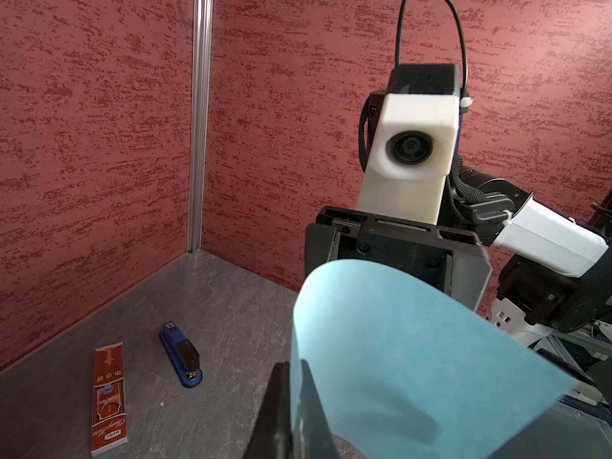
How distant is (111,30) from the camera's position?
47.5 centimetres

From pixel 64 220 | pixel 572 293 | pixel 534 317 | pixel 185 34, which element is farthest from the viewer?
pixel 185 34

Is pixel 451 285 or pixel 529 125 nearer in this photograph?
pixel 451 285

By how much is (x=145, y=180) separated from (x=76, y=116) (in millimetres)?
213

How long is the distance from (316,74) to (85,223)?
0.637 m

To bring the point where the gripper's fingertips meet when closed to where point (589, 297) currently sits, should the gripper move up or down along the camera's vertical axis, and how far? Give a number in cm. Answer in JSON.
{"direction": "down", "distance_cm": 2.6}

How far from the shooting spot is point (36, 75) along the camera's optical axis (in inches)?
15.29

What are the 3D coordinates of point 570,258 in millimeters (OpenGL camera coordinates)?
(304, -31, -318)

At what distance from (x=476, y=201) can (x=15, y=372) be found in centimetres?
77.8

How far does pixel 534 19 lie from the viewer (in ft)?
1.723

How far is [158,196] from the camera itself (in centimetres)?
71.9

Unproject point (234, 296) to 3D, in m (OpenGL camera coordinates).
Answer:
(-0.219, -0.189, -0.768)

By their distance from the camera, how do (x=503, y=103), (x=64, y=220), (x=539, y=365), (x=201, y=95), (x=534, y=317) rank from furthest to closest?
(x=201, y=95)
(x=503, y=103)
(x=64, y=220)
(x=534, y=317)
(x=539, y=365)

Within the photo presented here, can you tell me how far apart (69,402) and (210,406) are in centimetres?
24.6

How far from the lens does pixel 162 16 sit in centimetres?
56.7

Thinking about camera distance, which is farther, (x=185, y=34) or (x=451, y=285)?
(x=185, y=34)

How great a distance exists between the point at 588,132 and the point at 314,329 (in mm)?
763

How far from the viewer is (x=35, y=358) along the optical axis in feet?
1.575

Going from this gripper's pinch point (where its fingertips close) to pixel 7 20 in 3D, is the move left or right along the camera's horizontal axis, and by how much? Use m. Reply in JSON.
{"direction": "left", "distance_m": 0.422}

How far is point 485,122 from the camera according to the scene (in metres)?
0.598

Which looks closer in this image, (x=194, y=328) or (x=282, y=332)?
(x=194, y=328)

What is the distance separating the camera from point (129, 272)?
2.290ft

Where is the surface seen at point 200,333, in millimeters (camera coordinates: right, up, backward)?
(-265, -241, -627)

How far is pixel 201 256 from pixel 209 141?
14.64 inches

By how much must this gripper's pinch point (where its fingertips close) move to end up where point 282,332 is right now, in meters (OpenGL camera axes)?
(-0.059, -0.210, -0.602)

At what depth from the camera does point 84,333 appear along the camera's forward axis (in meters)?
0.549

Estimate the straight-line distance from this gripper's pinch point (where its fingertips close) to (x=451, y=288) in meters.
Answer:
0.091
